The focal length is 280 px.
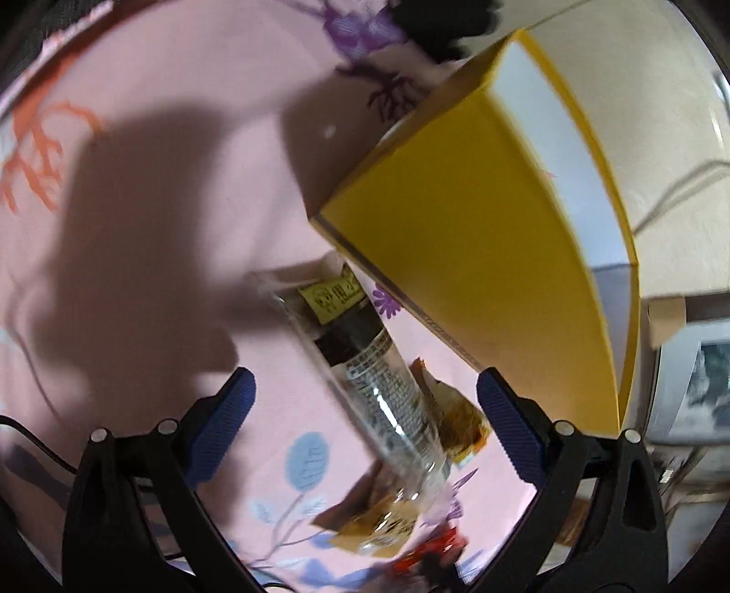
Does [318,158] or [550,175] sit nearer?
[318,158]

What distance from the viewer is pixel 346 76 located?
172mm

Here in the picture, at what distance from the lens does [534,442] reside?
0.205ft

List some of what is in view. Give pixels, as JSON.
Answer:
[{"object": "clear tube pack", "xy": [365, 379]}]

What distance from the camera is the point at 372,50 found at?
7.48 inches

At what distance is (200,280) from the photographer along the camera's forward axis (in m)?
0.121

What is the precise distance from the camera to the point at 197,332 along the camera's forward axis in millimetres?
119

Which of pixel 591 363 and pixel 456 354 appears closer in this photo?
pixel 591 363

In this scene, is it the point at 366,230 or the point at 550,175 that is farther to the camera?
the point at 550,175

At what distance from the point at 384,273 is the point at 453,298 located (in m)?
0.041

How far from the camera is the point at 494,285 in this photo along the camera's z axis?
10.7 centimetres

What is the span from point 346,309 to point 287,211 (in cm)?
6.3

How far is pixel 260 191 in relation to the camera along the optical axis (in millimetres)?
138

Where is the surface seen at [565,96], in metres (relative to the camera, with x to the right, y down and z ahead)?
(0.186, -0.179, 0.160)

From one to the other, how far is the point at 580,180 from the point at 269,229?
308 millimetres

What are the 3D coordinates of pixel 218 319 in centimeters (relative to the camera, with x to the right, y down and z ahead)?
(-7.2, 1.5, 12.5)

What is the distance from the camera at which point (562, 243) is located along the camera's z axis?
0.069 meters

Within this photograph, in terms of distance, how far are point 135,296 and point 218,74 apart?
0.147 meters
